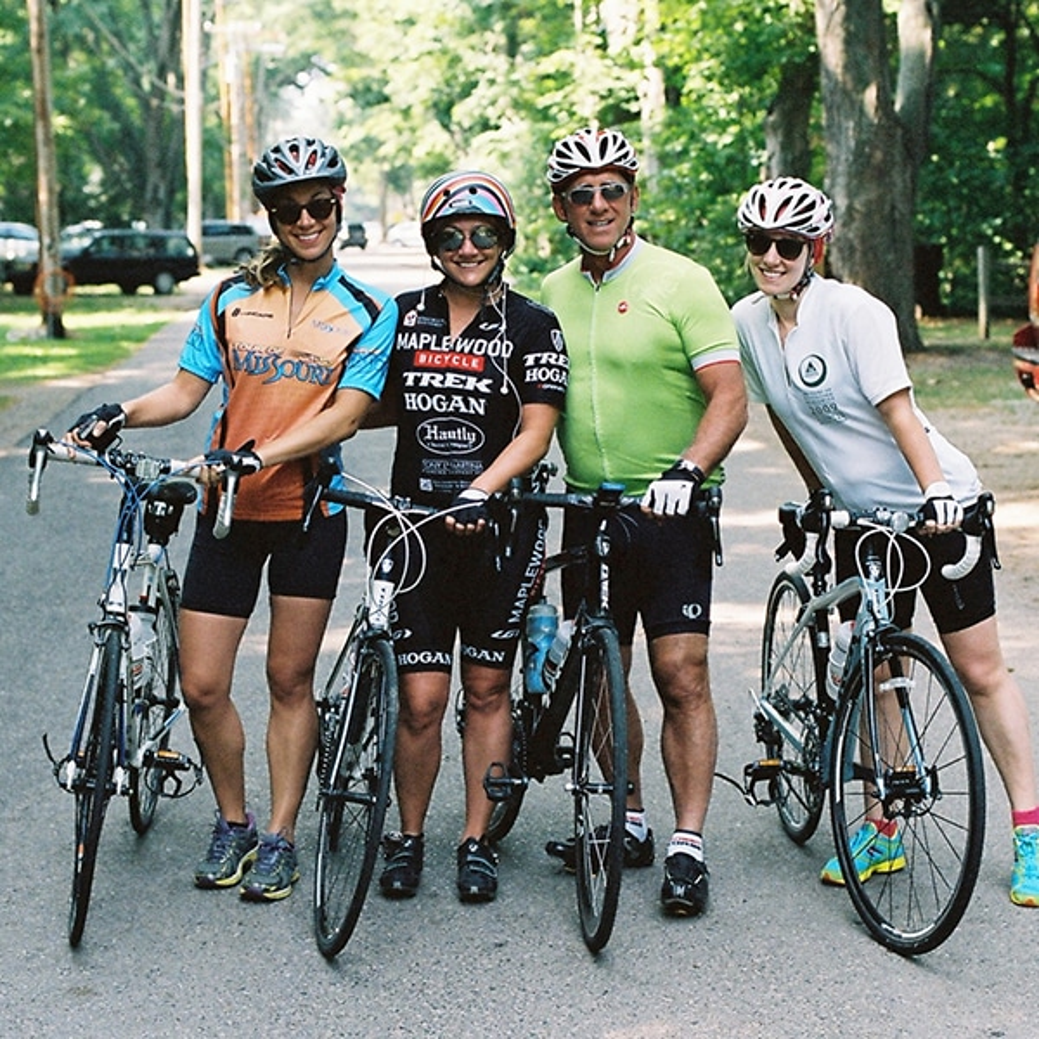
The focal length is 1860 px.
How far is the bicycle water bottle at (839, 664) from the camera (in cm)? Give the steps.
Edge pixels: (846, 621), (829, 696)
Actual size ≈ 21.7 cm
Size in pixels = √((846 − 829)² + (696 − 621)²) = 77 px
Depth = focal length × actual size / size in pixels = 1860 × 21.7 / 77 = 524.2 cm
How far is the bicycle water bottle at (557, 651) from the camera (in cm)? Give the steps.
Edge pixels: (574, 622), (545, 692)
Actual size ≈ 21.9 cm
Size in pixels = √((574 − 545)² + (692 − 622)²) = 76 px
Depth = focal length × actual size / size in pixels = 1860 × 21.9 / 76 = 536.0 cm
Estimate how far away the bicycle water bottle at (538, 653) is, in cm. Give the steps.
Edge pixels: (545, 600), (533, 694)
Actual size ≈ 27.7 cm
Size in pixels = √((545 − 533)² + (694 − 600)²) = 95 px
Depth = focal length × actual size / size in pixels = 1860 × 27.7 / 95 = 542.3 cm
